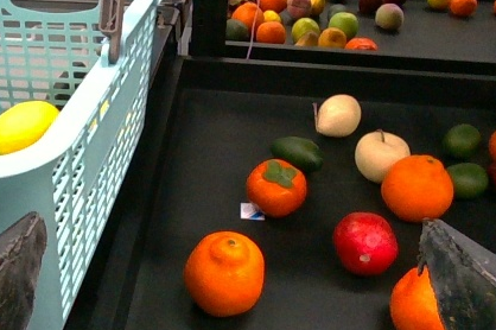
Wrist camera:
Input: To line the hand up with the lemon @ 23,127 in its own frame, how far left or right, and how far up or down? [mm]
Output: 176mm to the left, 165mm down
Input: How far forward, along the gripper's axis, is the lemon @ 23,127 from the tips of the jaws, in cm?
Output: 33.6cm
